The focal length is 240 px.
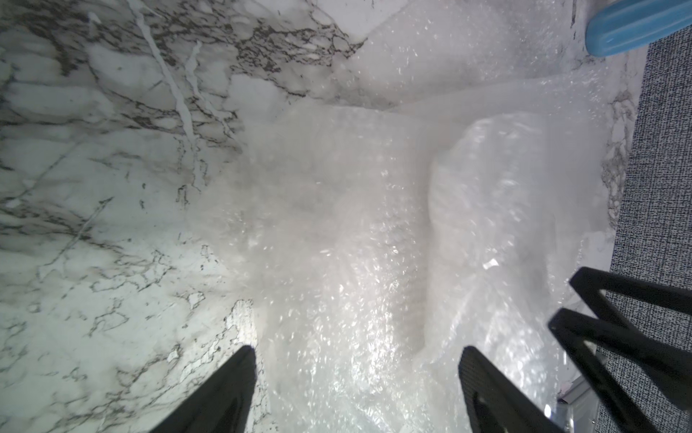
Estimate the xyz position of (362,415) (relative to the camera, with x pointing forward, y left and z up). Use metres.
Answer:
(0.218, -0.007, -0.164)

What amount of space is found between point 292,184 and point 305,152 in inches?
0.87

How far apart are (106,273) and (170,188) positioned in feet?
0.165

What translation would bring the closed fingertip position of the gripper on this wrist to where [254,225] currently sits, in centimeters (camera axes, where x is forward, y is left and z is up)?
(5.9, 6.4, 4.7)

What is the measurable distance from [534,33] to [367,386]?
0.384 m

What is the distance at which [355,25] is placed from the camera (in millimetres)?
170

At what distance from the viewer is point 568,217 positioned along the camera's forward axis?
0.365 meters

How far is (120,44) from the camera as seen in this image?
116mm

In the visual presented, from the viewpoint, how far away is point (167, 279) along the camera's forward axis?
137 mm

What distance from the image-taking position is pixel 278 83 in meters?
0.151

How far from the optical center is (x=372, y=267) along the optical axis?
20.1cm

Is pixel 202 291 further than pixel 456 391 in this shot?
No

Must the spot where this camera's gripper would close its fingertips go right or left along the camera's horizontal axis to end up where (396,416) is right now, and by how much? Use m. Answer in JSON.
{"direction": "right", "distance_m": 0.042}

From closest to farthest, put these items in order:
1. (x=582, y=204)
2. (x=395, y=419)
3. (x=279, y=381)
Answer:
1. (x=279, y=381)
2. (x=395, y=419)
3. (x=582, y=204)

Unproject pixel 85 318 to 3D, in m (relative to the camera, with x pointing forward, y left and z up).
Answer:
(0.122, 0.136, -0.046)

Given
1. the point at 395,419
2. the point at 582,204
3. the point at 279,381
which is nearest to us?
the point at 279,381

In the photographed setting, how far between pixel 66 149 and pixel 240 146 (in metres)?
0.074

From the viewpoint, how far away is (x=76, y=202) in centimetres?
11.6

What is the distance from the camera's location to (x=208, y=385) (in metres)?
0.072

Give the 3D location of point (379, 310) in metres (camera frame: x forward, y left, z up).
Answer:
(0.211, -0.022, -0.073)

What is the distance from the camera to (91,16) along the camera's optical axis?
0.111 m

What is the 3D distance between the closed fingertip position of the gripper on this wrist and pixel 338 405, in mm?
144

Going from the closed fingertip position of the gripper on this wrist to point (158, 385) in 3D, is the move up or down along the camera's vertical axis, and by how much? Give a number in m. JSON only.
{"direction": "down", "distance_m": 0.039}

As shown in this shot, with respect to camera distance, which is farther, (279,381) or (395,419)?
(395,419)

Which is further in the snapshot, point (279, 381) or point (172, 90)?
point (279, 381)

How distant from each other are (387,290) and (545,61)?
311mm

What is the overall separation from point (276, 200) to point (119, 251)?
3.29 inches
